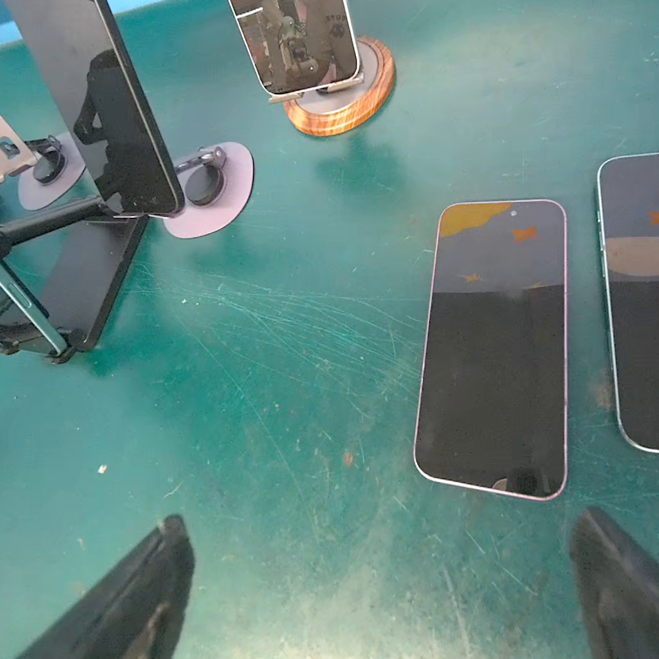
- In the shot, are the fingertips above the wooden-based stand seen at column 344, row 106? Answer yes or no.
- No.
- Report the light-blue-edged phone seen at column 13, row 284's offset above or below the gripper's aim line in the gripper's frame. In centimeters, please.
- It's 2.6 cm down.
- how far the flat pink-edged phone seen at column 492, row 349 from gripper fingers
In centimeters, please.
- That's about 14.6 cm.
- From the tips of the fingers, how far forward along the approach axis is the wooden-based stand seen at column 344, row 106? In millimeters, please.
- The wooden-based stand seen at column 344, row 106: 282 mm.
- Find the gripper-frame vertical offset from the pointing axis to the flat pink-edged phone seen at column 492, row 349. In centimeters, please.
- Go 3.9 cm down.
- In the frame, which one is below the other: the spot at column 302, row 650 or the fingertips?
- In the frame, the spot at column 302, row 650 is below the fingertips.
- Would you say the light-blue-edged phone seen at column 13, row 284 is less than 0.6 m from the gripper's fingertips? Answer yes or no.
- Yes.
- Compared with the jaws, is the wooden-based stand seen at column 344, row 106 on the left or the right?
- It's left for the wooden-based stand seen at column 344, row 106.
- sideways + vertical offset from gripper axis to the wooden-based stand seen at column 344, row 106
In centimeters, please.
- Move the gripper 1.7 cm left and 5.8 cm up.
